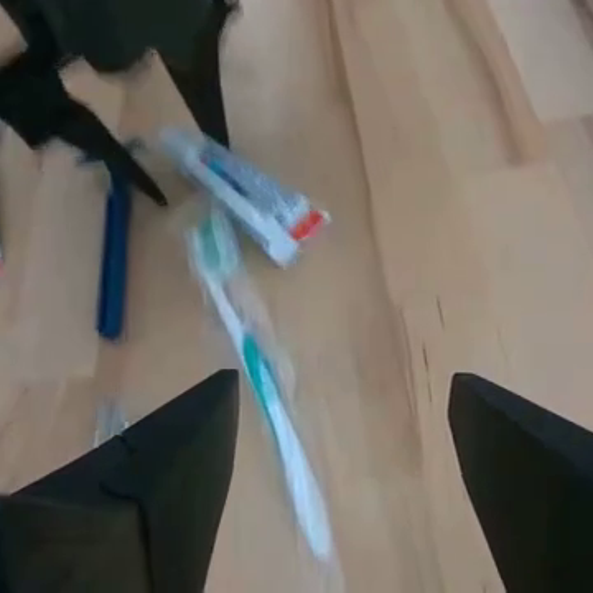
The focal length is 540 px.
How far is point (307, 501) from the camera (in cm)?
20.8
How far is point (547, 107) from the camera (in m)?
0.281
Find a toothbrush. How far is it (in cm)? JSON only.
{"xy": [213, 241], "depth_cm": 27.0}
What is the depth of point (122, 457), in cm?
6.9
